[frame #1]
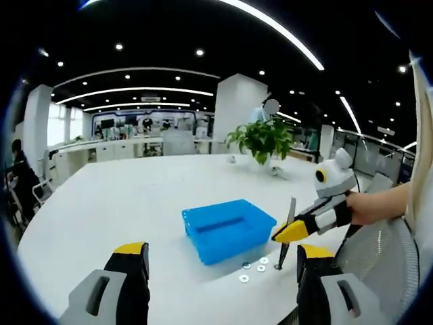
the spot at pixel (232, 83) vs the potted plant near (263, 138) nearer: the potted plant near (263, 138)
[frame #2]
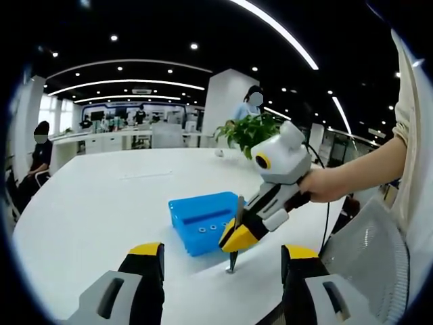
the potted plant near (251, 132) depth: 70.2 cm
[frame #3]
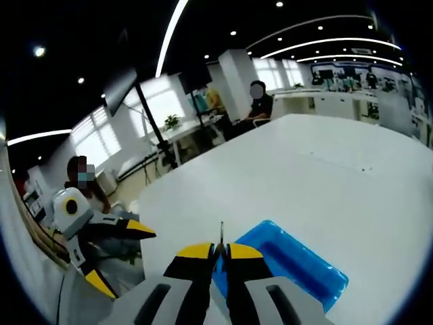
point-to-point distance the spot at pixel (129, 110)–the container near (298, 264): 429.2 cm
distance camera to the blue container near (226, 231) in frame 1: 31.2 cm
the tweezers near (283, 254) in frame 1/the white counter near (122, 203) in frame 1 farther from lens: the white counter
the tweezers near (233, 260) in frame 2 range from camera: 18.6 cm
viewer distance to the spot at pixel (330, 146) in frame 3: 41.0 cm
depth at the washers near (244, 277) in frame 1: 19.3 cm
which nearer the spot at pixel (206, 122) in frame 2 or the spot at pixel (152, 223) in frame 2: the spot at pixel (152, 223) in frame 2
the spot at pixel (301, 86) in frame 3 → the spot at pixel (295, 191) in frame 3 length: 566.0 cm
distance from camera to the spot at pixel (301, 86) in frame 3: 390.9 cm
